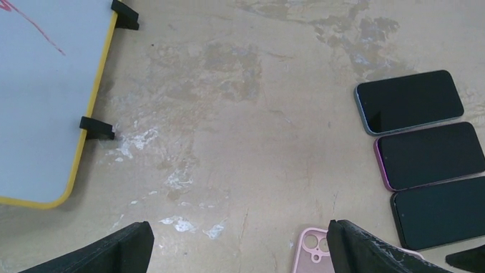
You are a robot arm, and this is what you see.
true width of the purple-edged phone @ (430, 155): 68 mm.
